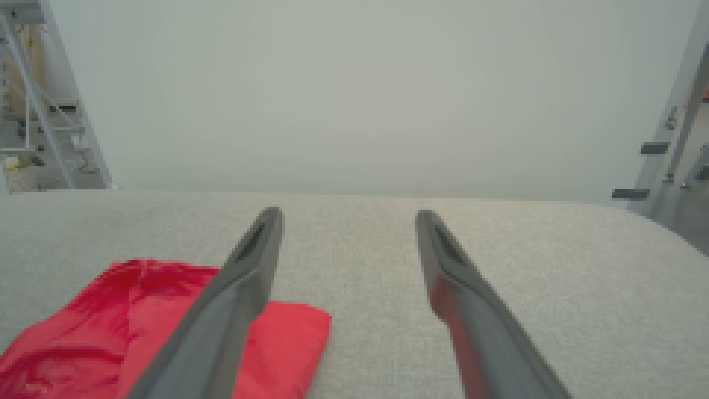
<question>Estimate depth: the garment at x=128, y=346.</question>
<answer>Approx. 23.4 centimeters</answer>
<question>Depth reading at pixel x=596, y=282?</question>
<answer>Approx. 32.2 centimeters</answer>
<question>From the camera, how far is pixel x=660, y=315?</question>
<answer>Approx. 28.6 centimeters</answer>
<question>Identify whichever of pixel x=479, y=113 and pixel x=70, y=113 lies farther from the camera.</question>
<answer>Pixel x=70, y=113</answer>
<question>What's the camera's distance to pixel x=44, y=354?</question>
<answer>Approx. 20.1 centimeters</answer>
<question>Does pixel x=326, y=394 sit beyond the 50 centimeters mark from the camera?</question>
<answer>No</answer>
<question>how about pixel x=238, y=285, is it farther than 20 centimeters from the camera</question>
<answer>No</answer>
